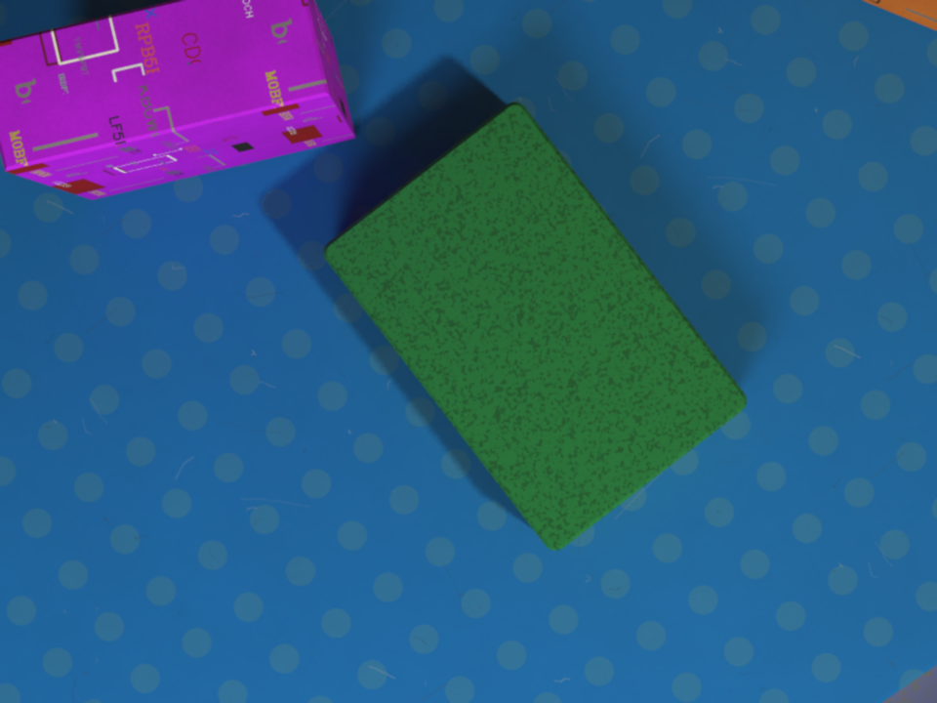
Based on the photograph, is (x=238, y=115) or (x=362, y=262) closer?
(x=238, y=115)

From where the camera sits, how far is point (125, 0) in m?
0.477

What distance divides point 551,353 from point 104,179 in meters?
0.128

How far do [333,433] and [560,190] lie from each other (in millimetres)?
96

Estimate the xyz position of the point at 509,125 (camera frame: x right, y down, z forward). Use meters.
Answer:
(0.011, -0.061, 0.452)

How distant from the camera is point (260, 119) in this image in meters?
0.400

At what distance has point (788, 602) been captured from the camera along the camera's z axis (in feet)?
1.574

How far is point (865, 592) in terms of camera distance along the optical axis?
1.574 ft

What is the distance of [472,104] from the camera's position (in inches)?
18.80

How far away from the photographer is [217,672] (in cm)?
48.0

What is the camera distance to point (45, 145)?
387 millimetres

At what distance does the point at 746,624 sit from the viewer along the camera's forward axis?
0.480 m

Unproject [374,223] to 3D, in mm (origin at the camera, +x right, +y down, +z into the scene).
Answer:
(-26, -35, 453)

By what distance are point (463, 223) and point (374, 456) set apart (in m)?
0.075

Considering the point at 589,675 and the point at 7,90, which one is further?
the point at 589,675

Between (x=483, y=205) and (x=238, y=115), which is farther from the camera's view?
(x=483, y=205)

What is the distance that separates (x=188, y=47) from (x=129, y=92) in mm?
17
